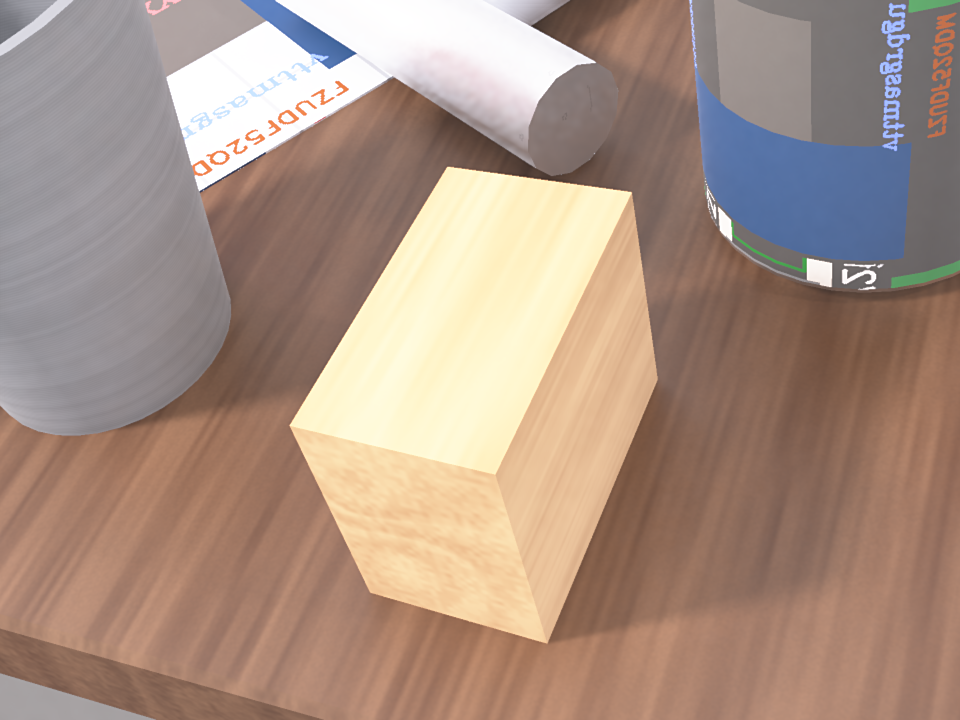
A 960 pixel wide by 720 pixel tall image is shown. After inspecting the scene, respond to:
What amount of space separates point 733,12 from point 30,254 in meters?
0.129

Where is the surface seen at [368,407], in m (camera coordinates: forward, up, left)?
(0.199, -0.007, 0.017)

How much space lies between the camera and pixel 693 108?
1.006ft

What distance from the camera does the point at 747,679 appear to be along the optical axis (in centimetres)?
21.1

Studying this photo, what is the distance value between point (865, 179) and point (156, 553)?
149mm

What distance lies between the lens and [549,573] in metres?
0.216

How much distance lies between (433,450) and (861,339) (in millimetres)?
102

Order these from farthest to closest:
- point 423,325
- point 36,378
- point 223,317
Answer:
point 223,317
point 36,378
point 423,325

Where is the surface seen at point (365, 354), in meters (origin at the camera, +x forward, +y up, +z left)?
(0.206, 0.001, 0.018)

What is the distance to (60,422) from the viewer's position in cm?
27.1

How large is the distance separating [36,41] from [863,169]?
5.54 inches

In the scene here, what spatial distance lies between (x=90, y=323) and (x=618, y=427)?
10.2cm

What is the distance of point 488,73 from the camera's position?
0.951 feet

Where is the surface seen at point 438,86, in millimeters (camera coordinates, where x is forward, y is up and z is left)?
(304, 64, 10)

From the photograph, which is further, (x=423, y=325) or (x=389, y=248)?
(x=389, y=248)

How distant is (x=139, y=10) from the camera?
231 mm

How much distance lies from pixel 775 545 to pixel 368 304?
82 millimetres

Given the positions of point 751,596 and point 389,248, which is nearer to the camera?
point 751,596

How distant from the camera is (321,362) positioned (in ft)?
0.904

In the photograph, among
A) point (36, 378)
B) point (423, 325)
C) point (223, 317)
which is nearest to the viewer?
point (423, 325)

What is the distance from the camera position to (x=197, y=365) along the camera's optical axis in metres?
0.277

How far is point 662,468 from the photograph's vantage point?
0.241 metres

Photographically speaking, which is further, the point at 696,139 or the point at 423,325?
the point at 696,139
